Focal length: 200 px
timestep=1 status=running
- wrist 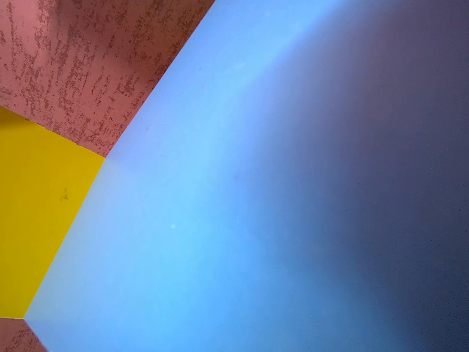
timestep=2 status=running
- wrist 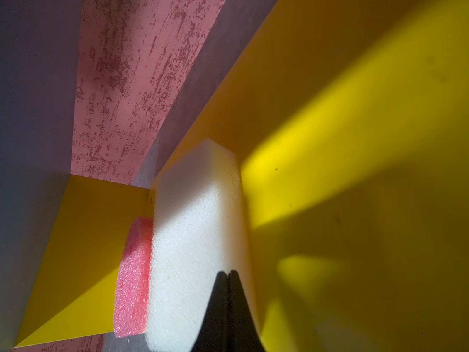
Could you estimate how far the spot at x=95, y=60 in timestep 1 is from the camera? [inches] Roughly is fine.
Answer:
About 14 inches
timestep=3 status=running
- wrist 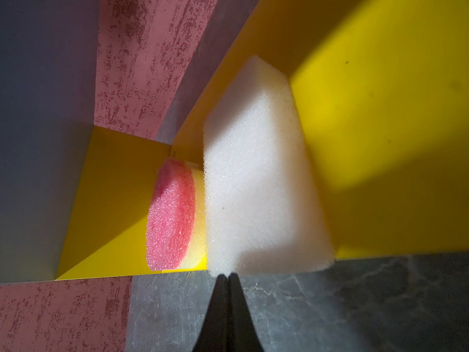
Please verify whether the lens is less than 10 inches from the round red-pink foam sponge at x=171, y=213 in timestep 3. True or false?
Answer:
True
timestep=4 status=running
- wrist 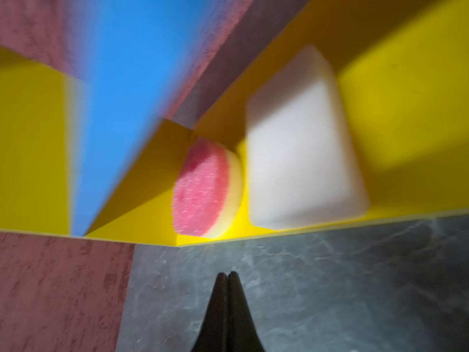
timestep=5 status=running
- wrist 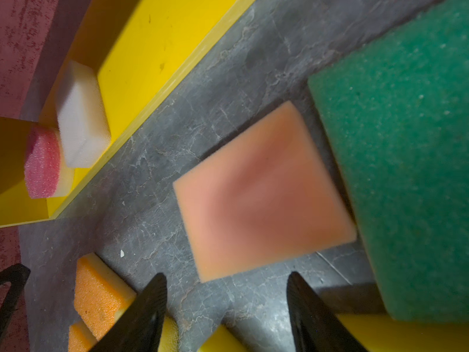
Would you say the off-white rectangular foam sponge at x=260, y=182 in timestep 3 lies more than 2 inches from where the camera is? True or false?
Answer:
True
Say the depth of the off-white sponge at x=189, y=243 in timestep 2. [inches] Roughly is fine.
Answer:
About 5 inches
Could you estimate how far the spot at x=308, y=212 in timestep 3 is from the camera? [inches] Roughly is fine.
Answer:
About 3 inches
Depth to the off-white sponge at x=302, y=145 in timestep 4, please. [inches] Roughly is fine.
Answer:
About 5 inches
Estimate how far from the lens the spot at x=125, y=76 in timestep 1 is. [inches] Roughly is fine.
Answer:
About 15 inches
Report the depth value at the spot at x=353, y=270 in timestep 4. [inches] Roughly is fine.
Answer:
About 5 inches
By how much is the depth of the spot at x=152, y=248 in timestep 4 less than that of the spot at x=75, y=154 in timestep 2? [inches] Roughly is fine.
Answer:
4 inches
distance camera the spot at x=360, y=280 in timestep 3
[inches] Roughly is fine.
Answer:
About 4 inches
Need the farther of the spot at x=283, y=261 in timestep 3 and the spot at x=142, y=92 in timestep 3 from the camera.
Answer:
The spot at x=142, y=92 in timestep 3
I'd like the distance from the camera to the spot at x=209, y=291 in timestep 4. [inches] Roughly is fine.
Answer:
About 9 inches
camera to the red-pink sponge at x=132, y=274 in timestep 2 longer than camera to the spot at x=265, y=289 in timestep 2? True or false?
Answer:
True
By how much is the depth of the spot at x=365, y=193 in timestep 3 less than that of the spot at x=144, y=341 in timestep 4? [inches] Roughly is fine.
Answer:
10 inches
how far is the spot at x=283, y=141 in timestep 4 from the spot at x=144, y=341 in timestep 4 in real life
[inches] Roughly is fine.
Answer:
About 15 inches
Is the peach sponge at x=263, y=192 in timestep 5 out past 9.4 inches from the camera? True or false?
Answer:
False
